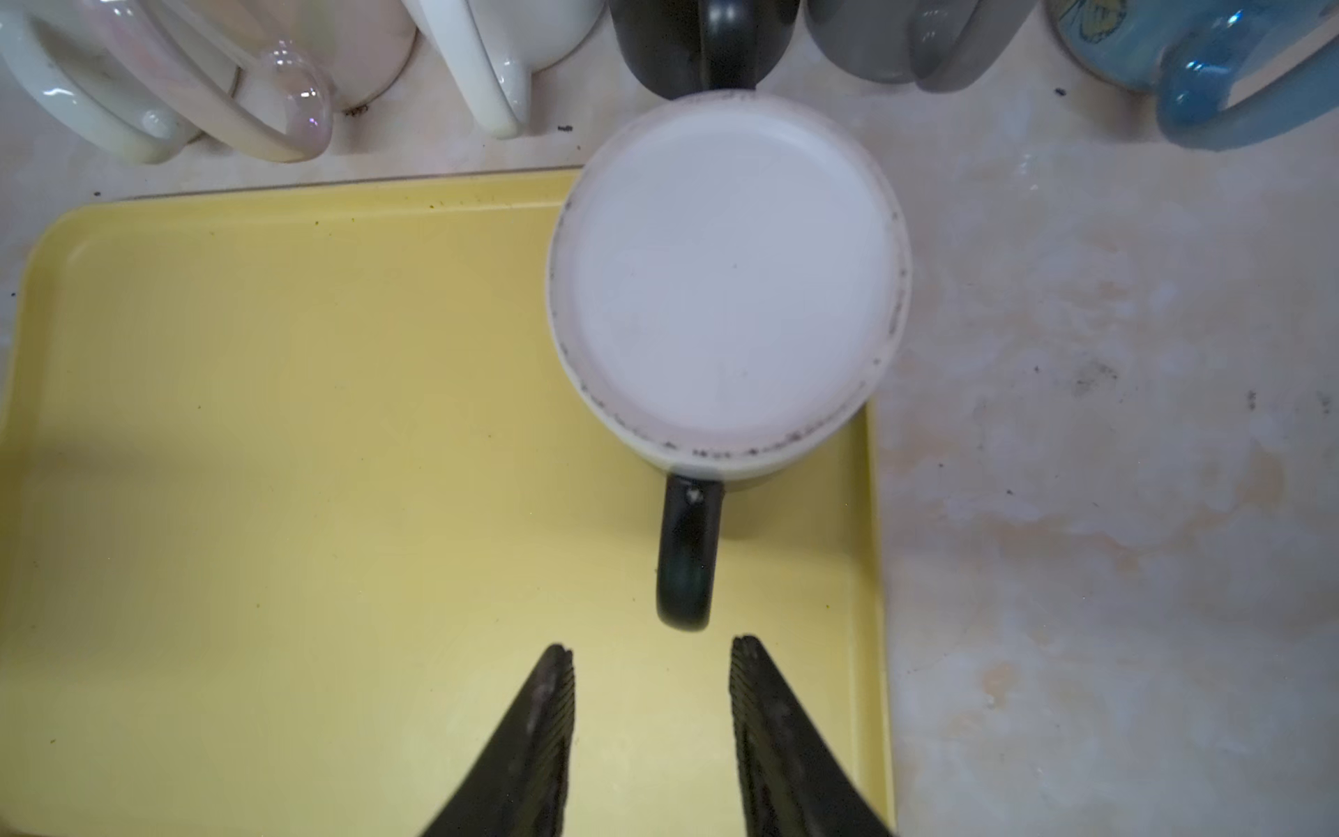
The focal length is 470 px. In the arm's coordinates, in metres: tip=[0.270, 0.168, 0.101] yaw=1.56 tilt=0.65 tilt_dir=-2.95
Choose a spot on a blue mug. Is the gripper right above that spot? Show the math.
Blue mug: pixel (1178, 50)
Where the gripper would land: (663, 620)
Offset right in the image ≈ 0.171 m
Offset up in the image ≈ 0.166 m
Image right, in the arm's axes = (cos(yaw), sin(yaw)) = (cos(1.56), sin(1.56)) = (0.011, 1.000)
Image up, in the arm's axes = (-sin(yaw), cos(yaw)) = (-1.000, 0.011)
Move = offset right × image right + offset up × image up = 0.171 × (0.011, 1.000) + 0.166 × (-1.000, 0.011) = (-0.164, 0.173) m
Goal = tip + move = (0.270, 0.168) + (-0.164, 0.173) = (0.106, 0.341) m
Distance to move = √((-0.164)² + 0.173²) = 0.238 m
Lined up (within 0.02 m)? 0.238 ≥ 0.02, so no
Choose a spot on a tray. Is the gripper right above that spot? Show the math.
Tray: pixel (323, 501)
Where the gripper would land: (663, 620)
Offset right in the image ≈ -0.152 m
Offset up in the image ≈ 0.027 m
Image right, in the arm's axes = (cos(yaw), sin(yaw)) = (cos(1.56), sin(1.56)) = (0.011, 1.000)
Image up, in the arm's axes = (-sin(yaw), cos(yaw)) = (-1.000, 0.011)
Move = offset right × image right + offset up × image up = -0.152 × (0.011, 1.000) + 0.027 × (-1.000, 0.011) = (-0.029, -0.152) m
Goal = tip + move = (0.270, 0.168) + (-0.029, -0.152) = (0.241, 0.016) m
Distance to move = √((-0.029)² + (-0.152)²) = 0.155 m
Lined up (within 0.02 m)? 0.155 ≥ 0.02, so no
